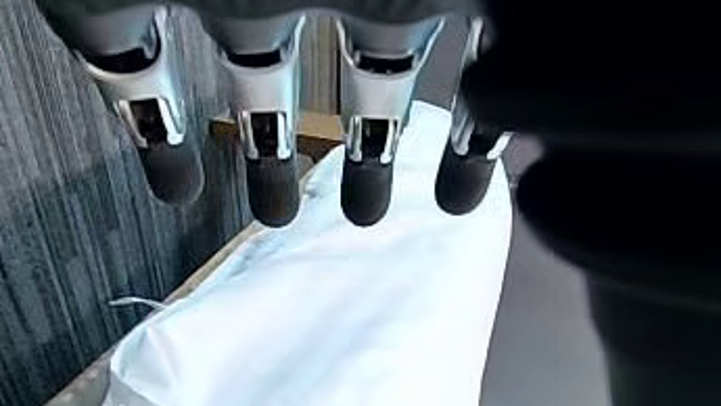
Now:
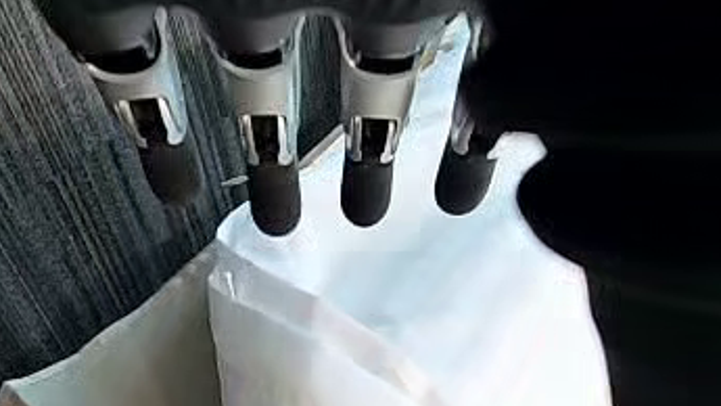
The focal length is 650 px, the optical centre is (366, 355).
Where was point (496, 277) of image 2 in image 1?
[352, 396]
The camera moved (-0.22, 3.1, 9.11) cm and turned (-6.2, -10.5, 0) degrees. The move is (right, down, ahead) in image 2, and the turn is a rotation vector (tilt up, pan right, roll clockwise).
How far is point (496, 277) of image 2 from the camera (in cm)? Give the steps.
Match in image 1: (352, 396)
Lens distortion: small
Corrected for the turn = (352, 396) rotated by (6.2, 10.5, 0) degrees = (472, 325)
Parallax in y = 325 - 277 = 48 px
Pixels from centre = 325 - 355 = -30 px
Depth = (focal length × move down - pixels from centre × move ahead) / parallax = (650 × 3.1 - (-30) × 9.11) / 48 = (2015 - (-273.3)) / 48 = 2288.3 / 48 = 47.7 cm
